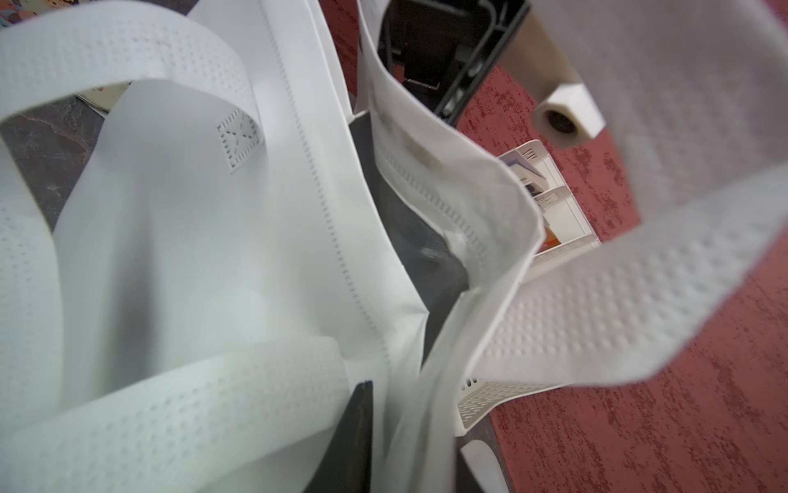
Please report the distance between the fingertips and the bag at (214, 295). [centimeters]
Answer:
8.1 centimetres.
